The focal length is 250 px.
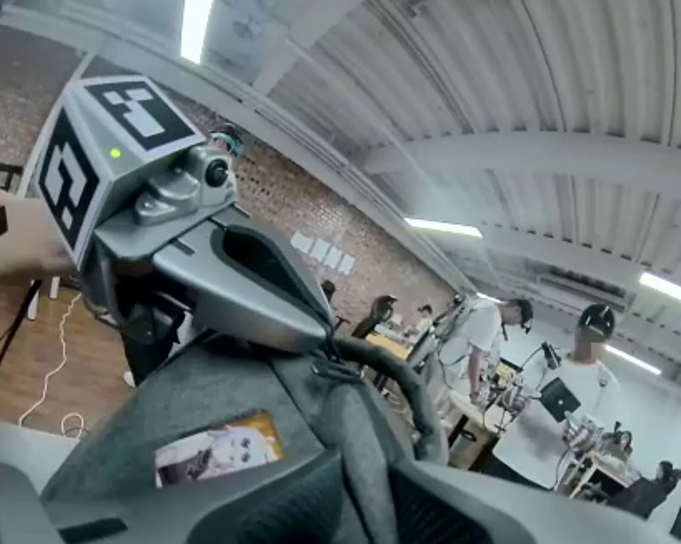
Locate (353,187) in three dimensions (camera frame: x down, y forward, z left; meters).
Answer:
(-1.315, 3.915, -0.192)

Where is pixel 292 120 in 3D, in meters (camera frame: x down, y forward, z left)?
(-1.798, 2.877, 0.579)

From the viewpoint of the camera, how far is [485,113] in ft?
6.063

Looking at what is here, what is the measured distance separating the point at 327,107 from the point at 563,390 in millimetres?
3451

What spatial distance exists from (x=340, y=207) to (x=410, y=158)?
5.731 feet

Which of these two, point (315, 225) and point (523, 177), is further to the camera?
point (315, 225)

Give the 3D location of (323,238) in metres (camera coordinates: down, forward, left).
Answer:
(-0.534, 4.094, 0.267)

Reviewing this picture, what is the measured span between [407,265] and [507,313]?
3443mm

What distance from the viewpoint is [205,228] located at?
0.481 ft

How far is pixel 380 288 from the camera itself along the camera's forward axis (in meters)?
4.942

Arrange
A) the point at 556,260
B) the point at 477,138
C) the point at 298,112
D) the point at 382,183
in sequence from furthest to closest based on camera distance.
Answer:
the point at 382,183 → the point at 298,112 → the point at 556,260 → the point at 477,138

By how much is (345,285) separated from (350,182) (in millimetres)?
1735

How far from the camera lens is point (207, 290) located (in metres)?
0.119

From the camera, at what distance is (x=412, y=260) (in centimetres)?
519.4

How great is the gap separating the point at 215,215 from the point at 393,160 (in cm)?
317.0

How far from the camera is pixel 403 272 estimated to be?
516.7cm

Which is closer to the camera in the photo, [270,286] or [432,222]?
[270,286]

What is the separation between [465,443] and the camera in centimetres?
218.9

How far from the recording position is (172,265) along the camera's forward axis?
11.4 cm

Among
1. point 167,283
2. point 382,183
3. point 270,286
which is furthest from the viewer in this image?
point 382,183

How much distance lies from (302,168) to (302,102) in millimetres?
907

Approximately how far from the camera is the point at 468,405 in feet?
5.889

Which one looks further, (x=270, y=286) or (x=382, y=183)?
(x=382, y=183)
